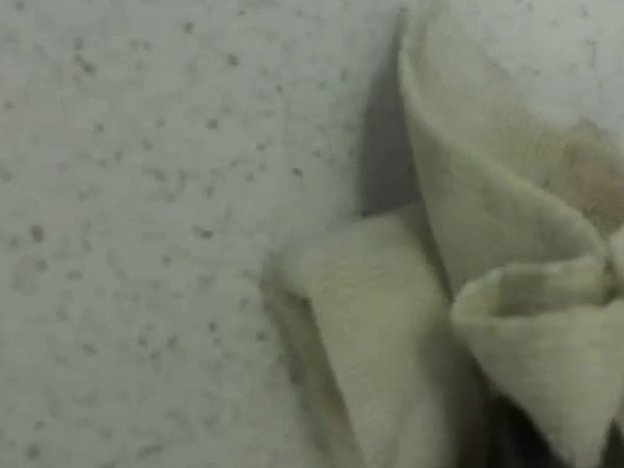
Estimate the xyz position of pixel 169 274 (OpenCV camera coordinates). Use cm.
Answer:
(-2.6, 0.8, 19.7)

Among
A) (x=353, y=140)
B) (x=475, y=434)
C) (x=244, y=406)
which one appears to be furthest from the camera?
(x=353, y=140)

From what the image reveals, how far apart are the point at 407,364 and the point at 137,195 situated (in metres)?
0.057

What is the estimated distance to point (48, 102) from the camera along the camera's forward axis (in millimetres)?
191

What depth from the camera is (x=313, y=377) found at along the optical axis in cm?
20.5

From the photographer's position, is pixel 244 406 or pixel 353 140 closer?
pixel 244 406

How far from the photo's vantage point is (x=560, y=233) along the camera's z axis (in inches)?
6.99

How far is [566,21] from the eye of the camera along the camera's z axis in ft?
0.843

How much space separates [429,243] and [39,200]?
0.070 m

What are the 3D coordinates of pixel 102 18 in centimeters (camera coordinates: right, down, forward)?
(-3.7, -3.8, 19.9)

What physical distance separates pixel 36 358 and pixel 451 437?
7.0 cm

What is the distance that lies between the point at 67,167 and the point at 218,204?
2.9 cm

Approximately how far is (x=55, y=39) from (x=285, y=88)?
45mm

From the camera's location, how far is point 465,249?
19.1 centimetres

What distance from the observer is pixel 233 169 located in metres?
0.207

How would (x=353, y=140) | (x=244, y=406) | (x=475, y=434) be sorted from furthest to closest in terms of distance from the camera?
(x=353, y=140) > (x=244, y=406) > (x=475, y=434)

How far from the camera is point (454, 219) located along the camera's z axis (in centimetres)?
19.3

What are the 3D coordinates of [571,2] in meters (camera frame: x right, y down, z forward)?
(0.061, -0.054, 0.259)

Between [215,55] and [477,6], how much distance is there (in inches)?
2.62

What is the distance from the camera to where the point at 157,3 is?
20.5cm

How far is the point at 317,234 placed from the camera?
214mm

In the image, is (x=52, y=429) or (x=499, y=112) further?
(x=499, y=112)

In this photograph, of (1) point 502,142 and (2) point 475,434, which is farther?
(1) point 502,142
